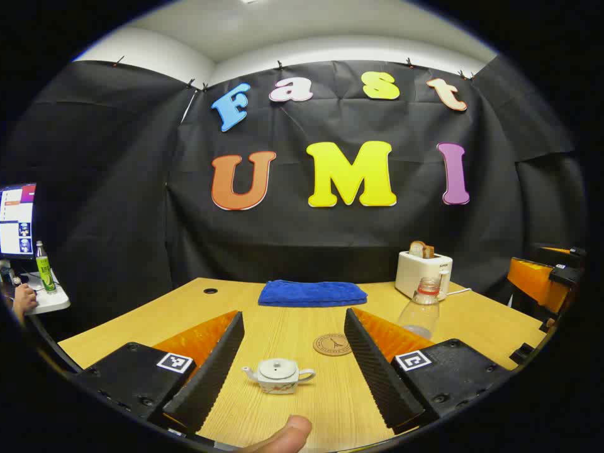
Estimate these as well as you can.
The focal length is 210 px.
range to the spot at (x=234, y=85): 81 cm
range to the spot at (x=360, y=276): 71 cm
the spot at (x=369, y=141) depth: 69 cm
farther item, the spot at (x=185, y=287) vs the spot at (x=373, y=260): The spot at (x=373, y=260)
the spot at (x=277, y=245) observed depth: 73 cm
